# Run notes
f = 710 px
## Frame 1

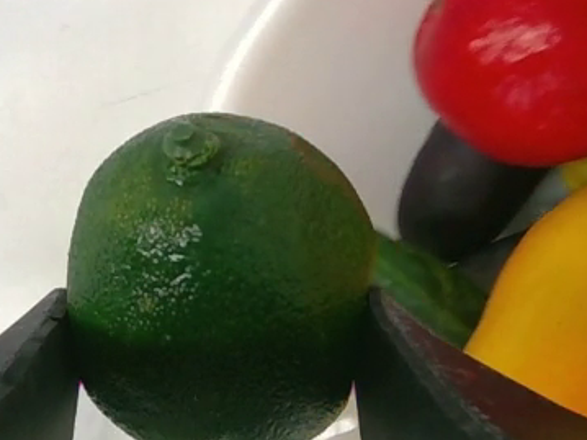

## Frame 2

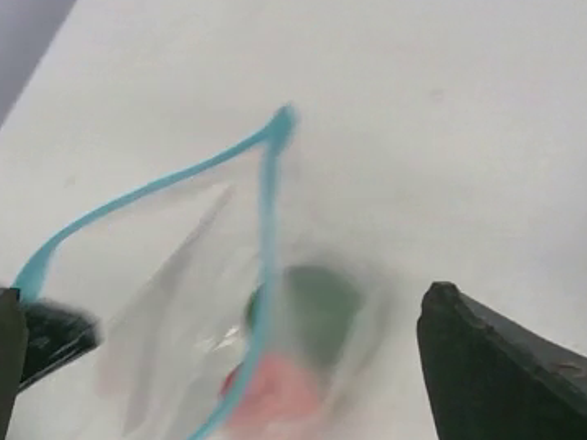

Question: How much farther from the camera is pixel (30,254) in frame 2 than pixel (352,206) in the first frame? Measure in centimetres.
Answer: 52cm

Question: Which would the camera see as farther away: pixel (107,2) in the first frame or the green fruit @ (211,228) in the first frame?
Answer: pixel (107,2) in the first frame

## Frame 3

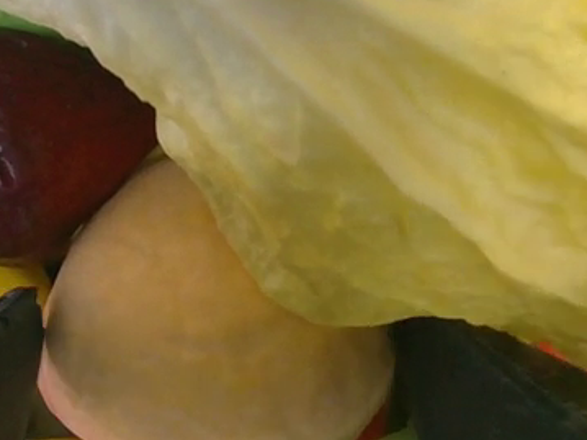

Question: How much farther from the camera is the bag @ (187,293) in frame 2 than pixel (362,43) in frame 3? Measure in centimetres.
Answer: 48cm

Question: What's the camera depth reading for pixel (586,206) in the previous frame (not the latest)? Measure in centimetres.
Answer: 45cm

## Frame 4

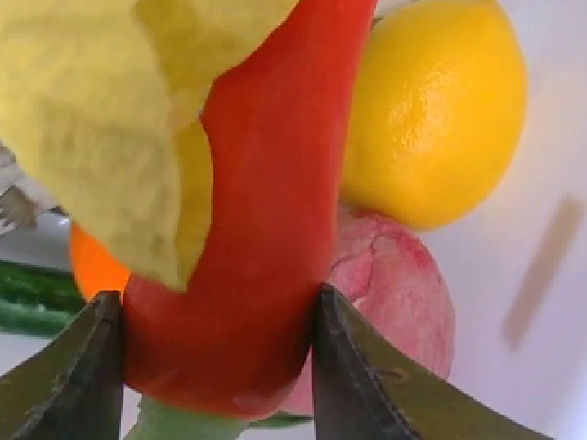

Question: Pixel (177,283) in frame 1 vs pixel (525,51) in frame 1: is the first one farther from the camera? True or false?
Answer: false

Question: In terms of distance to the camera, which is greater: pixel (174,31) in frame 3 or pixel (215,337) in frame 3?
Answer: pixel (215,337) in frame 3

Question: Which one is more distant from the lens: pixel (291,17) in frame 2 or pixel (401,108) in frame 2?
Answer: pixel (291,17) in frame 2

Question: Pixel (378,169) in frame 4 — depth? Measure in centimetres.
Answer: 23cm

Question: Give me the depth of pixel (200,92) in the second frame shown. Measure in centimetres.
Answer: 64cm

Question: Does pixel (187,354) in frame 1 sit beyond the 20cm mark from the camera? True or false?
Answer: false

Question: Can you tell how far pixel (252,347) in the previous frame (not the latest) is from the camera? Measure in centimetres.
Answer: 12cm

